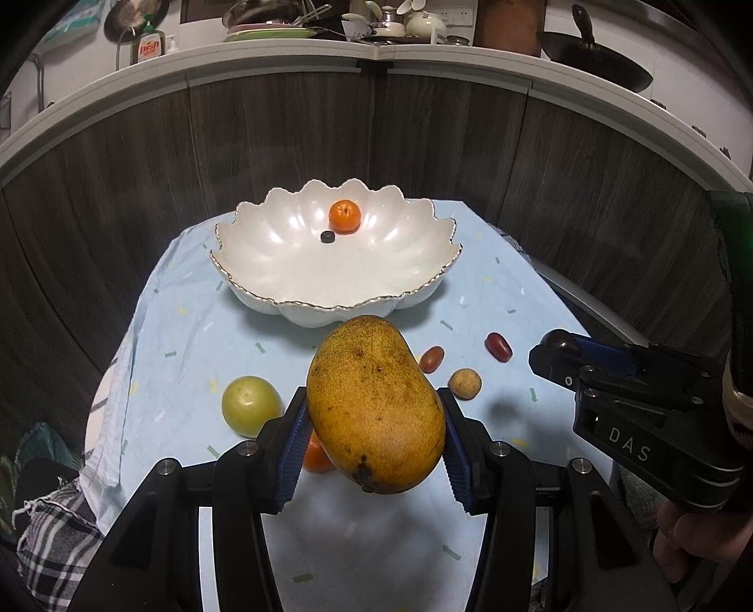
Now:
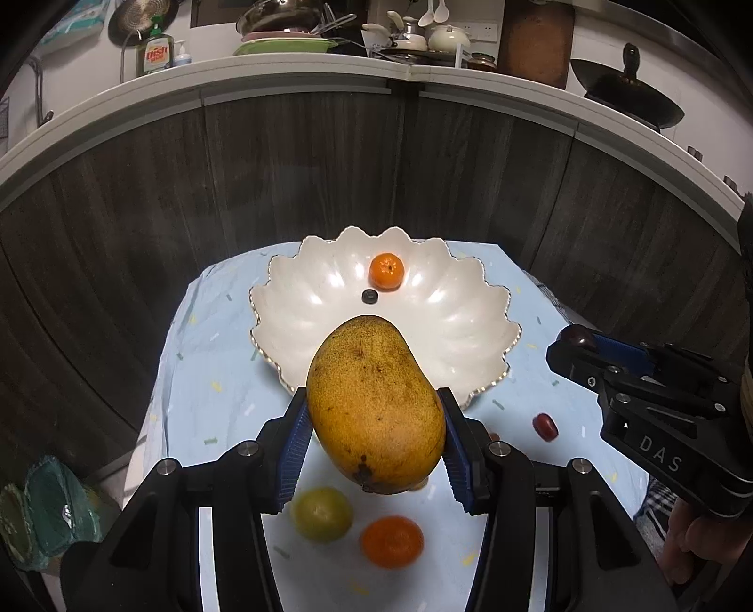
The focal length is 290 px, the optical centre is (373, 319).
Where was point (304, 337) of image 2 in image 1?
[264, 267]
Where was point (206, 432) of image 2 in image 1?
[167, 348]
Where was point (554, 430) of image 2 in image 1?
[507, 350]
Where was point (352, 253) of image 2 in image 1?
[313, 201]
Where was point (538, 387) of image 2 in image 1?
[493, 313]
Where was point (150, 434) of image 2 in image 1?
[121, 354]
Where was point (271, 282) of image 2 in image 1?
[237, 222]
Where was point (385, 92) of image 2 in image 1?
[355, 71]
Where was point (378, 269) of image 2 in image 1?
[335, 212]
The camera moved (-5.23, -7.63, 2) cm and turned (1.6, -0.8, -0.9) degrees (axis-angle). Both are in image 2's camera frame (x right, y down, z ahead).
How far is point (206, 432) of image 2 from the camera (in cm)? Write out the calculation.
In image 1: (167, 348)
Lens distortion: too large to triangulate
Estimated depth ≈ 23.2 cm
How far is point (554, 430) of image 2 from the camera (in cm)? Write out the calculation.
In image 1: (507, 350)
Lens distortion: too large to triangulate
Estimated depth ≈ 24.3 cm
